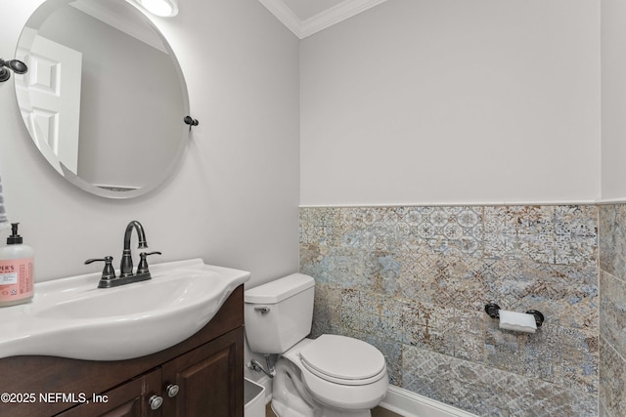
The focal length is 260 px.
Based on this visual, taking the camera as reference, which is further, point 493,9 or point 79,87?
point 493,9

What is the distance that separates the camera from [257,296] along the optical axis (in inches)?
53.6

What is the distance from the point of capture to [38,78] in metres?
0.83

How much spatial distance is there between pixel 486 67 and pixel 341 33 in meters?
0.95

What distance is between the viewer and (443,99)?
144 centimetres

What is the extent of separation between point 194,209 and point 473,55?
162 centimetres

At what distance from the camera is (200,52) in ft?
4.23

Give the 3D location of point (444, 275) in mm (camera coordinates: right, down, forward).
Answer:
(698, 358, 1396)

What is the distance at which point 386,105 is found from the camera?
161cm

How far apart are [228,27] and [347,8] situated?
82cm

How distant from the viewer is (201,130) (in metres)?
1.29

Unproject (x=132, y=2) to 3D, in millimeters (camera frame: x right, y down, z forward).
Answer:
(-718, -822, 1048)

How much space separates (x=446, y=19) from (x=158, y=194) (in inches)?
68.2

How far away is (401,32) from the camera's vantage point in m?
1.58

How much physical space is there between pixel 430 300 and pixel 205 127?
1.48 m

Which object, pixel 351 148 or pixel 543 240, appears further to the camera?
pixel 351 148

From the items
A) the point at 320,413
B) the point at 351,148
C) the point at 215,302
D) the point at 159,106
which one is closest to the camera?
the point at 215,302

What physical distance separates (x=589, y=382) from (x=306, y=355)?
47.9 inches

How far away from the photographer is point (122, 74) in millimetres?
1046

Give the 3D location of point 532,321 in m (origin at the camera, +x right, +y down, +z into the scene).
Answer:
(0.96, 0.49, 1.15)

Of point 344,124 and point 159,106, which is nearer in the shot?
point 159,106

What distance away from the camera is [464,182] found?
1.38 m

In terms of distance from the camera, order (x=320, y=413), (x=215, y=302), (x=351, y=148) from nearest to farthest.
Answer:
1. (x=215, y=302)
2. (x=320, y=413)
3. (x=351, y=148)
